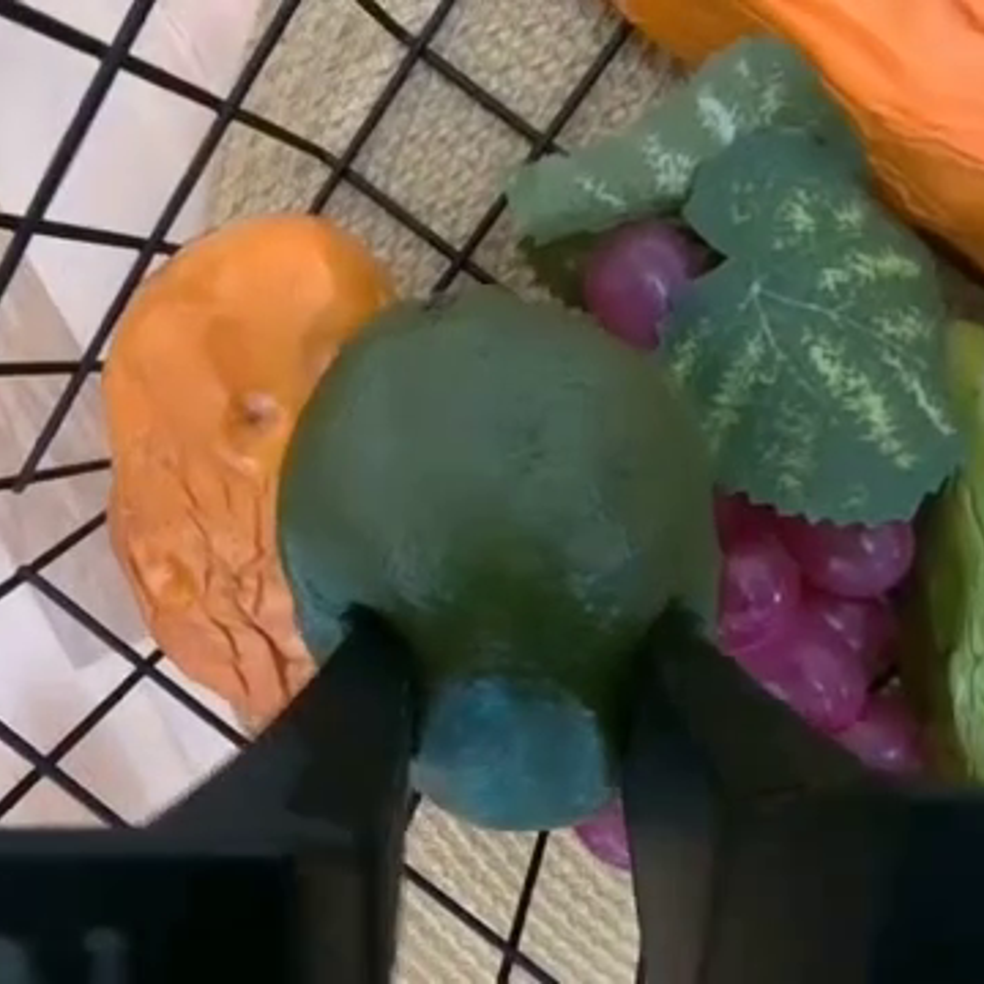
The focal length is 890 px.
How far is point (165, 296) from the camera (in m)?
0.12
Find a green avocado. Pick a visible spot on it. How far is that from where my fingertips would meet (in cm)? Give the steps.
Where the fingertips would meet: pixel (483, 649), depth ≈ 10.9 cm
Green avocado: pixel (498, 496), depth ≈ 9.1 cm
Ahead = object depth − fingertip depth = 9.1 − 10.9 = -1.8 cm
Right of the fingertips ≈ 0.0 cm
Down from the fingertips ≈ -1.9 cm
Total distance = √(ahead² + right² + down²) = √((-1.8)² + 0.0² + (-1.9)²) = 2.6 cm
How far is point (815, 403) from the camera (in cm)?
11.1
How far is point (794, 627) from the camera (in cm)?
11.6
